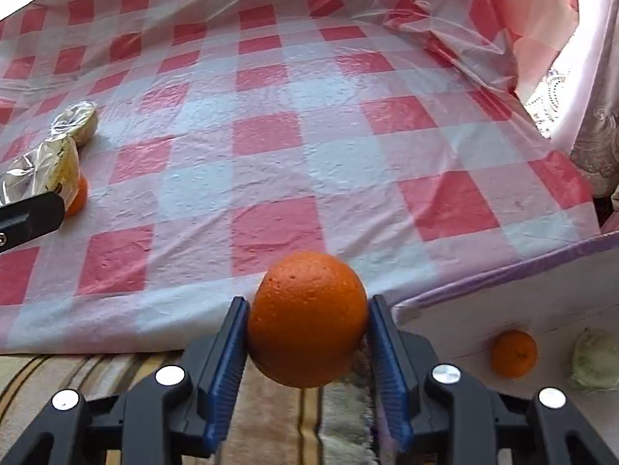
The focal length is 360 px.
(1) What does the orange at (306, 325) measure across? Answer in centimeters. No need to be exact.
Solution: 3cm
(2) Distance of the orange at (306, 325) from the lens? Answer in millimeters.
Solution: 97mm
